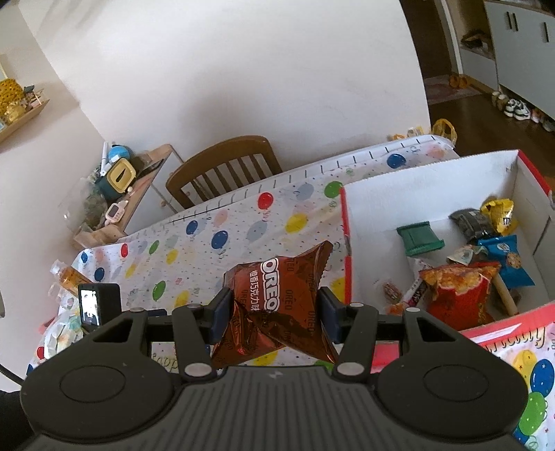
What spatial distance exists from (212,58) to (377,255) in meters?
1.050

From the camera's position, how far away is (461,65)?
1.762m

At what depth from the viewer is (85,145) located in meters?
1.040

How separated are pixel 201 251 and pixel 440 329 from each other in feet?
1.751

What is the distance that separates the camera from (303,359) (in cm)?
29.4

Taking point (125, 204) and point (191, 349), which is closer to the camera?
point (191, 349)

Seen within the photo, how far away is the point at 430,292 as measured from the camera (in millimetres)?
243

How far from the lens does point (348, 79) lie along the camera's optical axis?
0.969 m

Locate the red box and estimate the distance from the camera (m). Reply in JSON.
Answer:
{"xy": [350, 242], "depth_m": 0.277}

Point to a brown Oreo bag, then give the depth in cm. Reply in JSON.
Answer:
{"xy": [277, 294], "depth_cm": 12.0}

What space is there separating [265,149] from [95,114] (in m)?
1.045

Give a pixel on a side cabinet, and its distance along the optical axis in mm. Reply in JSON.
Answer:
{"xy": [138, 187], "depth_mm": 1041}

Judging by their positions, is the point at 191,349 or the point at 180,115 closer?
the point at 191,349

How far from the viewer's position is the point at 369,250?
368mm

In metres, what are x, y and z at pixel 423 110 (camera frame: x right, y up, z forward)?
(0.733, 0.595, 1.025)

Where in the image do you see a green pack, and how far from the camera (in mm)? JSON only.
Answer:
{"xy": [418, 239], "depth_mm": 311}

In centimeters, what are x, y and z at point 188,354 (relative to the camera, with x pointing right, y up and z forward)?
(-2.4, -3.3, 6.2)

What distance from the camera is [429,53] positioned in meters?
1.880

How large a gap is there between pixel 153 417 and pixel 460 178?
1.255 ft

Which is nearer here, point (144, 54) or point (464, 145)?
point (144, 54)

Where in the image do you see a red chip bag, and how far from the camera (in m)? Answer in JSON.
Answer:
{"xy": [458, 294], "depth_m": 0.201}

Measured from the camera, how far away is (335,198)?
0.478 meters

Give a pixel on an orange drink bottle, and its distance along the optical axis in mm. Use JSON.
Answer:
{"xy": [71, 278], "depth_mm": 539}
